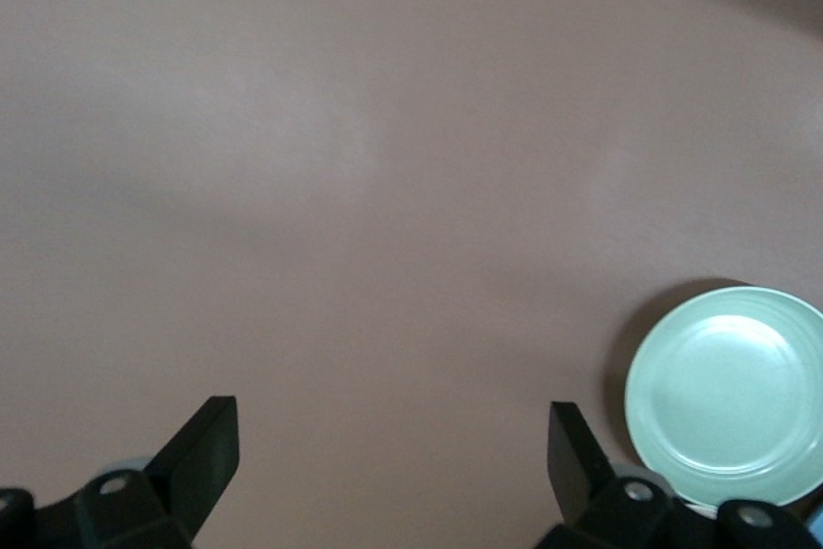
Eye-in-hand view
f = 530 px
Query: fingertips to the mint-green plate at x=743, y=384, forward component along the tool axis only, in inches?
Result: 11.6
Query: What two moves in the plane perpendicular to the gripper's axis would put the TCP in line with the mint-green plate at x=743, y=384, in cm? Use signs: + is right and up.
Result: 29.0, -10.3
